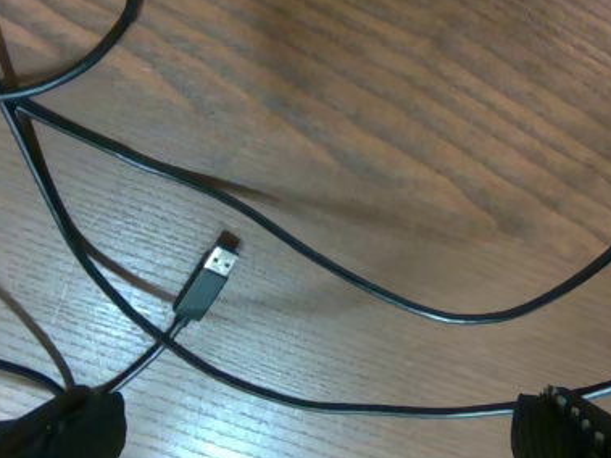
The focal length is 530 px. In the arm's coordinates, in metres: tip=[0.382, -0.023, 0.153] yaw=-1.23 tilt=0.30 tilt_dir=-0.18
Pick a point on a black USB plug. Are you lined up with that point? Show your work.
Black USB plug: pixel (208, 279)
Where the gripper would land: (268, 238)
Gap right in the picture ~ -0.028 m
Gap up in the picture ~ -0.017 m
Picture right, in the arm's axes = (cos(yaw), sin(yaw)) = (cos(-1.23), sin(-1.23)) = (0.334, -0.942)
Picture up, in the arm's axes = (-sin(yaw), cos(yaw)) = (0.942, 0.334)
Move = gap right * picture right + gap up * picture up = -0.028 * (0.334, -0.942) + (-0.017) * (0.942, 0.334) = (-0.025, 0.021) m
New position = tip + move = (0.382, -0.023) + (-0.025, 0.021) = (0.357, -0.002) m
Length of the move = sqrt((-0.025)**2 + 0.021**2) = 0.033 m
Lined up (within 0.02 m)? 0.033 >= 0.02, so no
